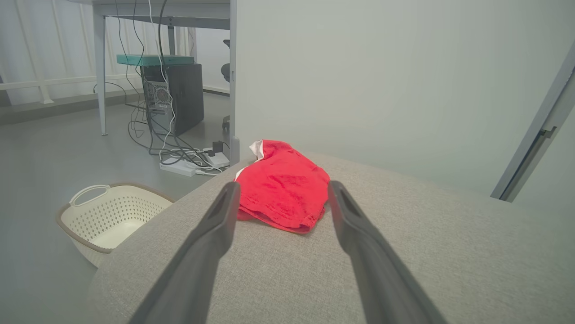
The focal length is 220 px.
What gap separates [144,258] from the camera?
10.28 inches

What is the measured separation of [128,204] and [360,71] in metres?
0.896

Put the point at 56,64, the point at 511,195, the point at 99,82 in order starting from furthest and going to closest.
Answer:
the point at 56,64, the point at 99,82, the point at 511,195

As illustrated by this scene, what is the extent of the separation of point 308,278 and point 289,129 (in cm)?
68.8

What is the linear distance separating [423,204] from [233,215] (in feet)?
1.235

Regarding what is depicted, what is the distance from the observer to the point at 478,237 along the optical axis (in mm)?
300

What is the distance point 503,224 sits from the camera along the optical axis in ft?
1.107

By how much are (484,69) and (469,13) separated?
150mm

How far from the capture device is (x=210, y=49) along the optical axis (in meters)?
2.984

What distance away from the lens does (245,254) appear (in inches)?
10.18

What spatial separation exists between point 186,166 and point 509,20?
1.314 meters

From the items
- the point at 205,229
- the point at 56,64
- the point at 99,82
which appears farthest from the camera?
the point at 56,64

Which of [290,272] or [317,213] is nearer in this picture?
[290,272]

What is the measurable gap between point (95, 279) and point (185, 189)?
2.670ft

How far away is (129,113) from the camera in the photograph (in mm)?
1939

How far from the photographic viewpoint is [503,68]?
1.834ft

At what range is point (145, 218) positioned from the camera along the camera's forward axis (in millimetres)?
784

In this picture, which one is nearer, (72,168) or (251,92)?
(251,92)

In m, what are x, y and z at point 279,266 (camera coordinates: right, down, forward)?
(-0.008, 0.105, 0.246)

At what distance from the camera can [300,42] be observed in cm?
72.3

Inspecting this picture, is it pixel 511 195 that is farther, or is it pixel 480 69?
pixel 511 195

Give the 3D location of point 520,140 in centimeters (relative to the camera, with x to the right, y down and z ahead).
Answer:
(67.5, -9.3, 60.6)

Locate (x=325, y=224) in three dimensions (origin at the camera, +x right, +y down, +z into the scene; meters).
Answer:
(0.052, 0.071, 0.304)
